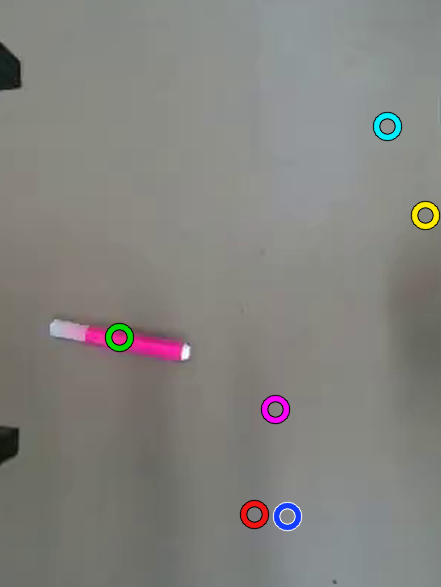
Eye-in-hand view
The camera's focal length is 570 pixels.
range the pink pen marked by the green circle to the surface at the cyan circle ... 11.8 inches
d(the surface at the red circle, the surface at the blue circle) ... 1.1 inches
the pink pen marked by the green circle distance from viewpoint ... 20.4 inches
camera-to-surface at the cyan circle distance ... 19.6 inches
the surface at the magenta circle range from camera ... 20.2 inches
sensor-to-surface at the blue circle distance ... 20.2 inches
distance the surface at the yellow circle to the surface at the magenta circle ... 8.4 inches
